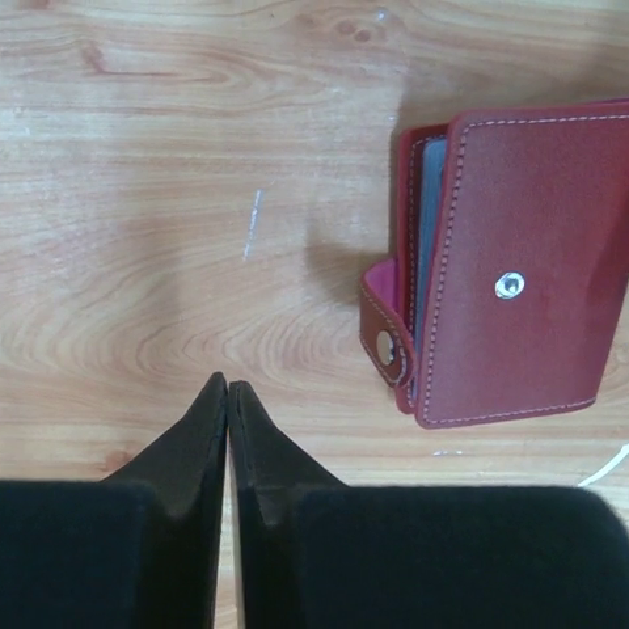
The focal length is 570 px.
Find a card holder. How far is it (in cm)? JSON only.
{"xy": [493, 298], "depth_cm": 17.6}
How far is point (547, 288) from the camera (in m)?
0.177
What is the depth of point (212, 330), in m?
0.197
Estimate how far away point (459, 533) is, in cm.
3.2
